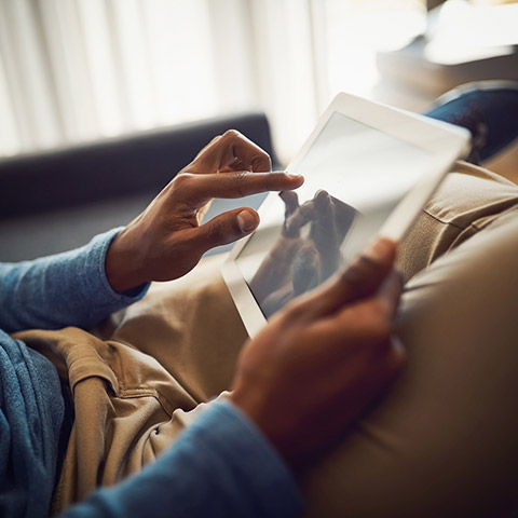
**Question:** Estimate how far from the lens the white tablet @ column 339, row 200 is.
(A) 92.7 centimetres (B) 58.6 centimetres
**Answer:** (B)

